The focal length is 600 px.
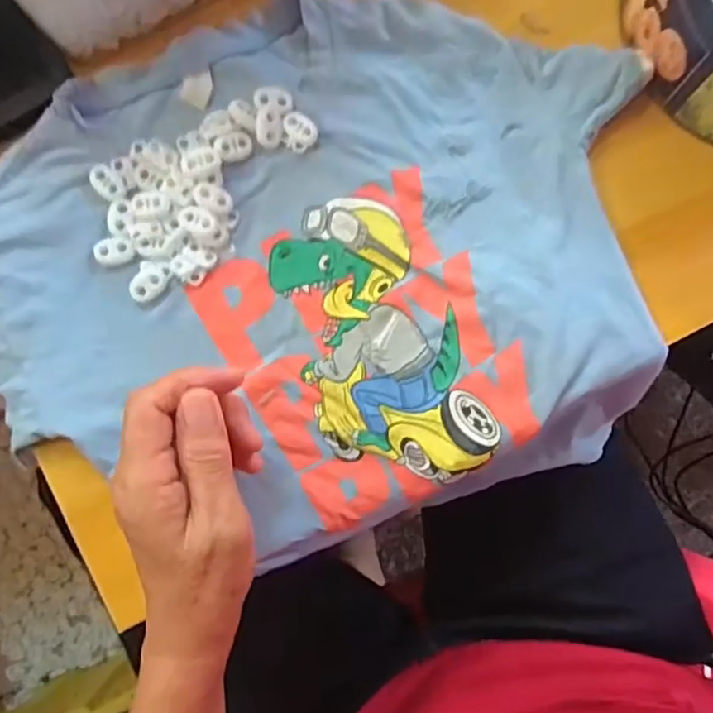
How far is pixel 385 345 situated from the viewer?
351 millimetres

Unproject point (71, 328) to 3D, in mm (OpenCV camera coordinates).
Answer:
(-159, -14, 347)

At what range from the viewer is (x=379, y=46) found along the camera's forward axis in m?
0.376

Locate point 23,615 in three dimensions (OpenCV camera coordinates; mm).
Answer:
(-445, 351, 801)

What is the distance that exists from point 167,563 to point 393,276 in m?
0.198

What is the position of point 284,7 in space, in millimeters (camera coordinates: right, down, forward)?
(-42, -209, 383)

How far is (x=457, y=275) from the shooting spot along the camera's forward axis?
35.6 centimetres

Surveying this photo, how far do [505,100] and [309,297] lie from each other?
6.71 inches

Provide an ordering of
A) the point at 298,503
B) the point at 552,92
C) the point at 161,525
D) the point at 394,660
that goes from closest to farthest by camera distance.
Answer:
the point at 161,525 < the point at 298,503 < the point at 552,92 < the point at 394,660

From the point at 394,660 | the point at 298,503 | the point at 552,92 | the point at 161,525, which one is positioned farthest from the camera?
the point at 394,660

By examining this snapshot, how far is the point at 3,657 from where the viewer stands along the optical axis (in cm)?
78.7

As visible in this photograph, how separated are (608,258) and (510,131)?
98 millimetres

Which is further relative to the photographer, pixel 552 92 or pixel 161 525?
pixel 552 92

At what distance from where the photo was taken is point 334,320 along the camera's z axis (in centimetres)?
35.4

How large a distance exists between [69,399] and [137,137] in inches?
6.12

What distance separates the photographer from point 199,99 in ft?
1.224

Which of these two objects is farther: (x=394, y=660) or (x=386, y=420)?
(x=394, y=660)

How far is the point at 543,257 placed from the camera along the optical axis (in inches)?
14.00

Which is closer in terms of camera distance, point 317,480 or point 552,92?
point 317,480

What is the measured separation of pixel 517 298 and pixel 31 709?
83.5 cm

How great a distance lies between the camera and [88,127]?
1.184 ft

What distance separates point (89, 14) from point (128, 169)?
0.082m

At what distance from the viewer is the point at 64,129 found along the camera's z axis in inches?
14.12
